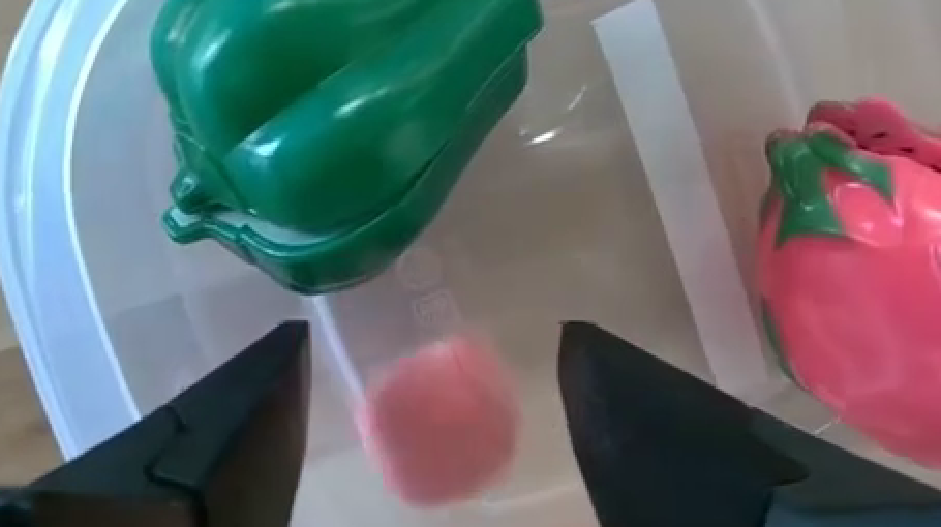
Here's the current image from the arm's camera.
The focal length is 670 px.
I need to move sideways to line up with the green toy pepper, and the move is 1.6cm left.
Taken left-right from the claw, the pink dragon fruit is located 6.2cm right.
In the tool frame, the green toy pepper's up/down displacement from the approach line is 4.5cm up.
